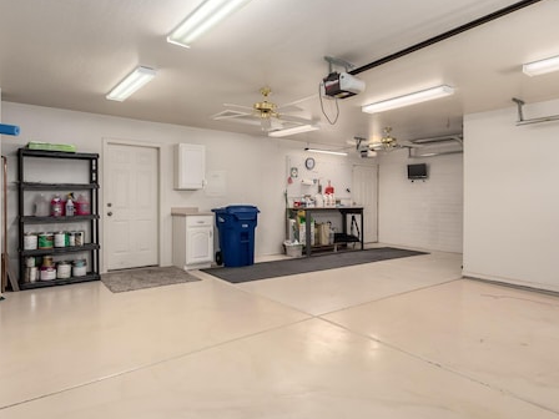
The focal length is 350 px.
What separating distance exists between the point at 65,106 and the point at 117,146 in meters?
0.91

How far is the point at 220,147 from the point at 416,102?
12.8 feet

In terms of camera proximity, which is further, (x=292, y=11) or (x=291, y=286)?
(x=291, y=286)

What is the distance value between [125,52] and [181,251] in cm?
358

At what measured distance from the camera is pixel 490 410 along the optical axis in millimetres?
1962

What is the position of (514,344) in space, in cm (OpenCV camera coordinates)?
(198, 114, 283)

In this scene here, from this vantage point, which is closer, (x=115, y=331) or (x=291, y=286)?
(x=115, y=331)

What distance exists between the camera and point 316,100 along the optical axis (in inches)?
183

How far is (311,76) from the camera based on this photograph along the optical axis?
3730 millimetres

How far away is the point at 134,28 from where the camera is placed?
281 centimetres

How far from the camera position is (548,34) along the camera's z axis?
2574 mm

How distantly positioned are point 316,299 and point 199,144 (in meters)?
3.89

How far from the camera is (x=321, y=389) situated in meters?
2.25

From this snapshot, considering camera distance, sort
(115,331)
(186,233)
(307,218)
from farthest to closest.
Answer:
1. (307,218)
2. (186,233)
3. (115,331)

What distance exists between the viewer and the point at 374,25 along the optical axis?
2.57 m

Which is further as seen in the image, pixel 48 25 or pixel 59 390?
pixel 48 25

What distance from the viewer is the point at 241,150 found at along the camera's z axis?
725cm

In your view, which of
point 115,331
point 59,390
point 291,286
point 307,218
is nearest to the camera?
point 59,390

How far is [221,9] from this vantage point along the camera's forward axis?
2.30m

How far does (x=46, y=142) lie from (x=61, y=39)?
2819 mm

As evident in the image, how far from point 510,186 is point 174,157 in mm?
5451

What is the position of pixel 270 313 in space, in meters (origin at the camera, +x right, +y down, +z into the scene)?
(-0.08, 1.09, 3.75)

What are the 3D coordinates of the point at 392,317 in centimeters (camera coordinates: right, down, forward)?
(116, 110, 355)
